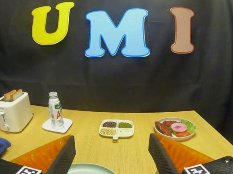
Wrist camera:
Which of the toaster near (13, 112) and pixel (1, 50) is at the front, depth-wise? Reply in plain English. Comparing the toaster near (13, 112) with pixel (1, 50), the nearer to the camera is the toaster near (13, 112).
how far apart pixel (103, 88) and pixel (58, 75)
No need to be exact. Reply in plain English. The estimated distance from pixel (58, 75) to pixel (103, 88) is 30 centimeters.
Estimate the distance from the camera to the worktop near (133, 154). No need to be exact. Reply in plain English. Relative to the camera, the worktop near (133, 154) sits at a depth of 50 centimeters.
Please tell me whether pixel (9, 146) or pixel (58, 75) is farther from the camera. Reply in plain English. Of pixel (9, 146) and pixel (58, 75), the one with the larger depth is pixel (58, 75).
How far off is pixel (103, 88) from whoever took this picture? No need to be exact. Reply in plain English. Pixel (103, 88) sits 86 centimeters from the camera.
Less than 100 centimeters between the lens and pixel (136, 35)? (Y/N) Y.
